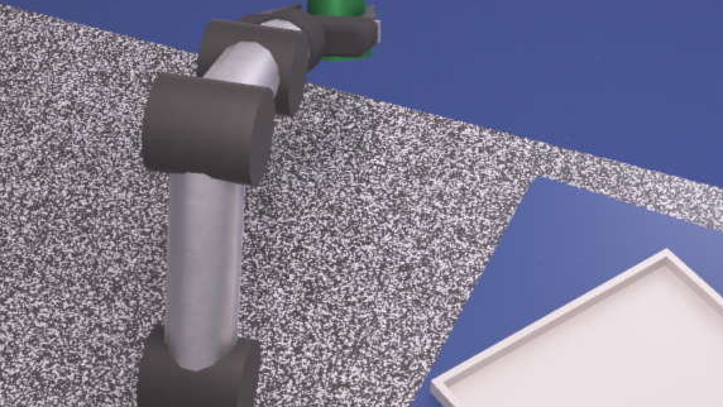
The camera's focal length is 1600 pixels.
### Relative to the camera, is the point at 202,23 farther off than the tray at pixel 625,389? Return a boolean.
true

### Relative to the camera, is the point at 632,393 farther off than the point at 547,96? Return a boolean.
false

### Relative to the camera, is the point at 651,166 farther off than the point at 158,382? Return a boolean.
true

